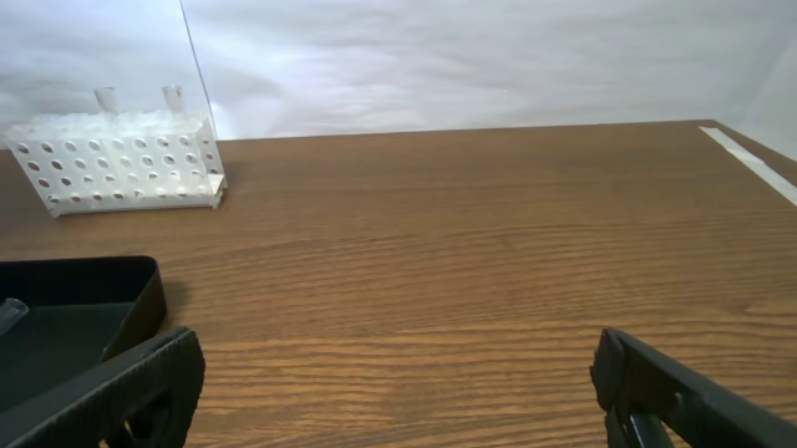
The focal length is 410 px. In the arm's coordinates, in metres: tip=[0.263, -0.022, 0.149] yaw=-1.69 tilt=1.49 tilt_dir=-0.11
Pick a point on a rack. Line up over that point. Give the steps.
Rack: pixel (118, 162)
Where the gripper would land: below the picture
Error right in the picture: about -0.291 m
Error up in the picture: about 0.307 m
Picture right, in the arm's axes = (cos(yaw), sin(yaw)) = (cos(-1.69), sin(-1.69)) = (-0.119, -0.993)
Picture up, in the arm's axes = (-sin(yaw), cos(yaw)) = (0.993, -0.119)
Move = error right * picture right + error up * picture up = -0.291 * (-0.119, -0.993) + 0.307 * (0.993, -0.119) = (0.339, 0.252) m
Target = tip + move = (0.263, -0.022) + (0.339, 0.252) = (0.602, 0.230) m
Length of the move = sqrt(0.339^2 + 0.252^2) = 0.422 m
Lined up before moving (within 0.02 m)? 0.422 >= 0.02, so no
